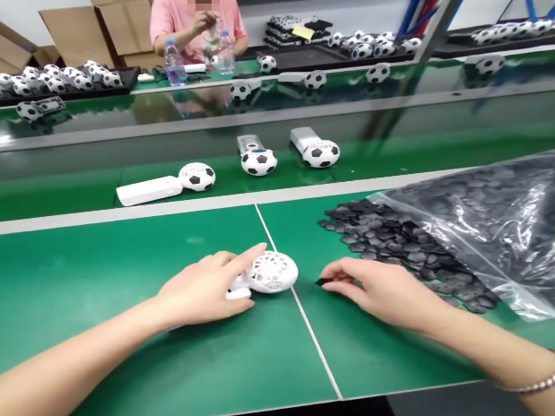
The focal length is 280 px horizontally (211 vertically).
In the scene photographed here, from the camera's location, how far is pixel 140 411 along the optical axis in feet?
0.667

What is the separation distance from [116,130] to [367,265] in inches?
76.22

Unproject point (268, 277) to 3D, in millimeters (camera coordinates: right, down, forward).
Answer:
(-10, 101, 298)

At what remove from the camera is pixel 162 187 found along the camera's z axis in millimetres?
470

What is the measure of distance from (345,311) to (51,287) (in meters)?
0.379

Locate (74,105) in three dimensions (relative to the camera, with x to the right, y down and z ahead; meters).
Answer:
(-0.698, -0.471, 0.920)

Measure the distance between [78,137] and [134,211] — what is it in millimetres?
1621

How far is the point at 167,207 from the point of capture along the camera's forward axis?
455 mm

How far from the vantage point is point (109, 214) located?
434 millimetres

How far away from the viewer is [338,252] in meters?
0.402

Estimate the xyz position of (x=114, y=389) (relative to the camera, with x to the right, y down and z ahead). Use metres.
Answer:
(-0.154, 0.232, 0.213)

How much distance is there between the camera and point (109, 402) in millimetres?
203

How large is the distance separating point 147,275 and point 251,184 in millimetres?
321

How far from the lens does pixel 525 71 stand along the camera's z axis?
2.426 m

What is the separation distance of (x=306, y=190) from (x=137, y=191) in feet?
0.951

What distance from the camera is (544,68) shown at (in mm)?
2310

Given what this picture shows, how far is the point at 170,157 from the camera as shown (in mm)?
1991

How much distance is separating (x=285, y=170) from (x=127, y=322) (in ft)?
1.633
